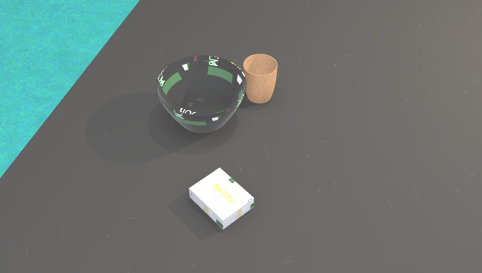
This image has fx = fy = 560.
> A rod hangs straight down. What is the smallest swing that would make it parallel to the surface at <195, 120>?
about 18 degrees
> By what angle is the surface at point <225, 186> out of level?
about 0 degrees
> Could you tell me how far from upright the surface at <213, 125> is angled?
about 26 degrees
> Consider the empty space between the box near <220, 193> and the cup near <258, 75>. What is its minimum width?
about 181 mm
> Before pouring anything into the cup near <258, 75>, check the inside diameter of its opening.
about 59 mm
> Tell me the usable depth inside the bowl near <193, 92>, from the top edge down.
about 74 mm
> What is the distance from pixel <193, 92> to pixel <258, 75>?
about 136 mm
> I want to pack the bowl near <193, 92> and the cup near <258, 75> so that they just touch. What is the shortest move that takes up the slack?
about 8 mm
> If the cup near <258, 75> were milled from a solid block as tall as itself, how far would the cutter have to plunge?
about 68 mm
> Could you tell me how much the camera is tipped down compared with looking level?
about 47 degrees
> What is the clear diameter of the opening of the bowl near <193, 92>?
about 153 mm
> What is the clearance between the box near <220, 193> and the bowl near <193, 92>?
about 82 mm
